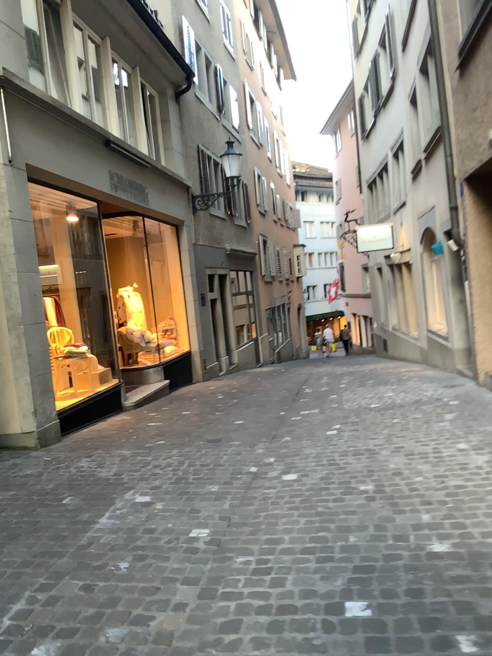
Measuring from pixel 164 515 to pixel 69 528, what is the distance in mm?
571

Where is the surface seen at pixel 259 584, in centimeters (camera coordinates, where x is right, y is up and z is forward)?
(6, -121, 249)

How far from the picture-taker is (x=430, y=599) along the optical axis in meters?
2.21

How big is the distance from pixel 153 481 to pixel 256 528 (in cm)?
122

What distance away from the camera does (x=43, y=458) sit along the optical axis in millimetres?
4867

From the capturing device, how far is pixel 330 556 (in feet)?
8.79

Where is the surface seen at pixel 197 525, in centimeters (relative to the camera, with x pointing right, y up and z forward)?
(-28, -122, 324)

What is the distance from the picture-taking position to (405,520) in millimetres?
2998

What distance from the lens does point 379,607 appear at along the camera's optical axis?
86.6 inches

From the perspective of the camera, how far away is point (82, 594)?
2.53 metres

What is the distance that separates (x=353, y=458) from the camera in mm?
4250

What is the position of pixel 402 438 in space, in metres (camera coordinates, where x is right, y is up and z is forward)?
(1.34, -1.00, 4.62)

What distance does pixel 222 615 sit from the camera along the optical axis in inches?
90.0

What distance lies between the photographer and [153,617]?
7.59 feet
